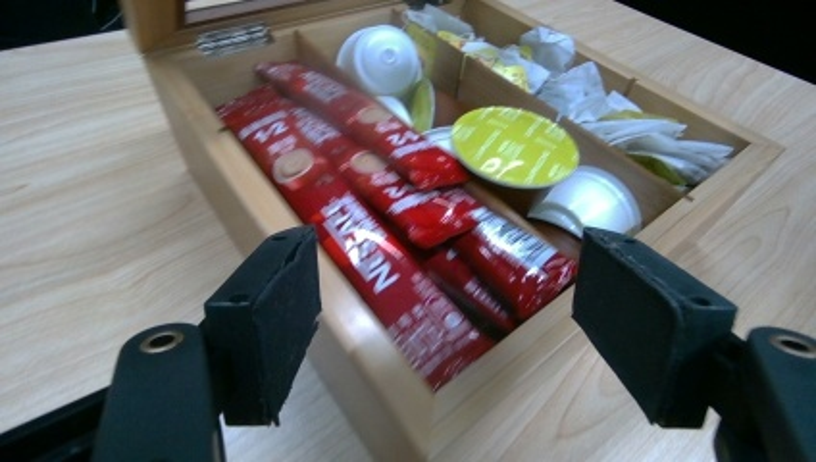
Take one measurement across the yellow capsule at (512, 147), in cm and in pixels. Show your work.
Physical size ≈ 5.2 cm
Edge pixels: (451, 132), (578, 164)
Size in the image = √((578 − 451)² + (164 − 132)²) = 131 px
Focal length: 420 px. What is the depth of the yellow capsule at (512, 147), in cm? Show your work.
Depth = focal length × physical size ÷ size in the image = 420 × 5.2 ÷ 131 = 16.7 cm
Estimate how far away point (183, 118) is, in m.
0.187
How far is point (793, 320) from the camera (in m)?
0.226
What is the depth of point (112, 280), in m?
0.209
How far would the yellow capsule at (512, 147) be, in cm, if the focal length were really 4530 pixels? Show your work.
Depth = focal length × physical size ÷ size in the image = 4530 × 5.2 ÷ 131 = 179.8 cm
